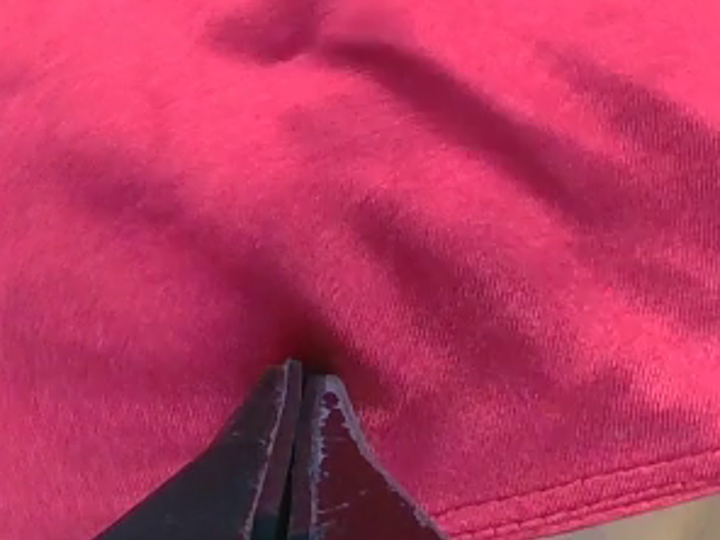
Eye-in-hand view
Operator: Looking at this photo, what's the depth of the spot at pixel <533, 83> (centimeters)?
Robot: 13.8 centimeters.
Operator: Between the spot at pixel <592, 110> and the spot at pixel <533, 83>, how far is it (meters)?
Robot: 0.010 meters.
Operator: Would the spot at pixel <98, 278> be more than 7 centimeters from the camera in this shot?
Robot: Yep.
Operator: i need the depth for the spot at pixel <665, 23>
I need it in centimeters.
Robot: 13.6 centimeters.
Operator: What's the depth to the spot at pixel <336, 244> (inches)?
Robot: 5.6 inches.
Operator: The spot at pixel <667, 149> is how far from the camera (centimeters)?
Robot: 14.0 centimeters.
